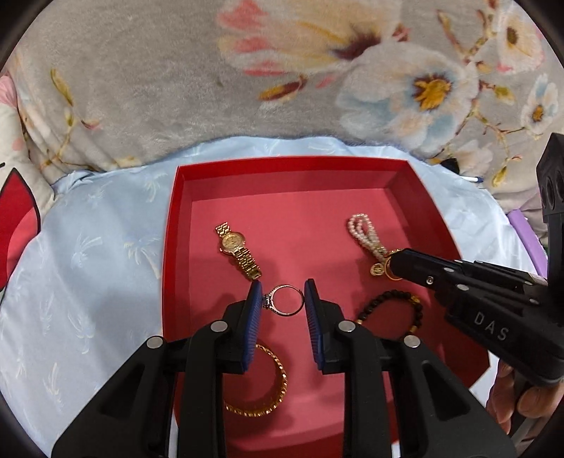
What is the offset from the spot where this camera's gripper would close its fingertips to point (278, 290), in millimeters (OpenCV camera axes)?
(-3, 15, 41)

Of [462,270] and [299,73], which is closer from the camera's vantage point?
[462,270]

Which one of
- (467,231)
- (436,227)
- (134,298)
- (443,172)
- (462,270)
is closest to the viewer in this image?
(462,270)

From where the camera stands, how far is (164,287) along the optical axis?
11.4 cm

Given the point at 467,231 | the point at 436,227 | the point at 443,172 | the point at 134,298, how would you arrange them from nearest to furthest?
the point at 134,298
the point at 436,227
the point at 467,231
the point at 443,172

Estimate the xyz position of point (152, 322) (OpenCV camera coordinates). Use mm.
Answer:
(-107, 77, 143)

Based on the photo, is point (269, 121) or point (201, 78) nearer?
point (201, 78)

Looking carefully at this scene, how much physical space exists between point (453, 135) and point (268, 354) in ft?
1.351

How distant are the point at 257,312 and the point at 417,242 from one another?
19.7 cm

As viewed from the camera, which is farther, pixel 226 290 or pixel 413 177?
pixel 413 177

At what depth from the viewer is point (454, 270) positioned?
0.098 m

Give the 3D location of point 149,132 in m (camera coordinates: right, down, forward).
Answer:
(-0.174, -0.126, 0.227)

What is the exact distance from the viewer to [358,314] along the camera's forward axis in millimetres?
165

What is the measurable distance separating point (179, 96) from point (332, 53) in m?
0.174

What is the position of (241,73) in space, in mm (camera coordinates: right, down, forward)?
(-43, -165, 185)

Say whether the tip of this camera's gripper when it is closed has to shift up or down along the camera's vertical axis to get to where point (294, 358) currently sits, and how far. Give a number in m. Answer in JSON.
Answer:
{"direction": "down", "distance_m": 0.063}

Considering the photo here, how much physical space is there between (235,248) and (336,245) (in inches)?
3.62

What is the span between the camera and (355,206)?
0.226m

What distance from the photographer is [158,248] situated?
178 millimetres

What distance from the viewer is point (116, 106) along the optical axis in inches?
6.89

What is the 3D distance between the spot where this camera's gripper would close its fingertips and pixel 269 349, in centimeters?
5.7

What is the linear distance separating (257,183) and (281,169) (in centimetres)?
2.7

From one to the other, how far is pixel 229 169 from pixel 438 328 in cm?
25.8

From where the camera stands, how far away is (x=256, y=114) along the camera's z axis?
0.238m

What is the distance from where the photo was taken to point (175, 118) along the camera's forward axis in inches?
8.69

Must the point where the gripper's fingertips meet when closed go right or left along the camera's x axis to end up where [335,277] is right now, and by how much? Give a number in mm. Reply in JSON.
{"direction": "right", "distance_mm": 46}

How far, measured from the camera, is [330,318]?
8.4 centimetres
